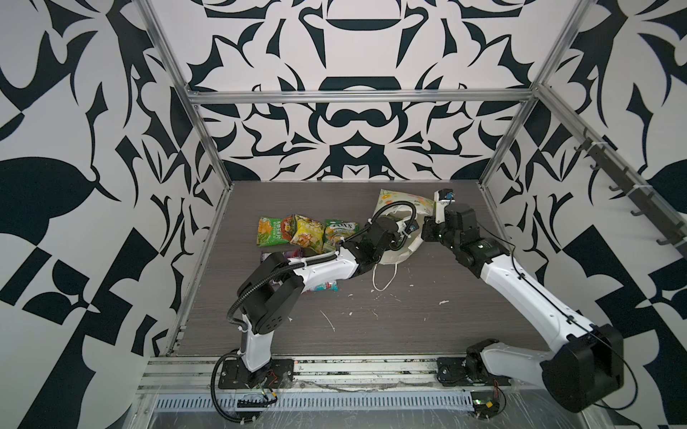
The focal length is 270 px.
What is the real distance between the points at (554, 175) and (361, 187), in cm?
71.0
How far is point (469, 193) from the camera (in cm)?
122.8
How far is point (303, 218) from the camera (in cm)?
103.4
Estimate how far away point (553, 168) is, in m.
0.876
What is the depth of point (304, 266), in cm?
52.2
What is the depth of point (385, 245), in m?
0.689
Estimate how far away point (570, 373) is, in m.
0.406
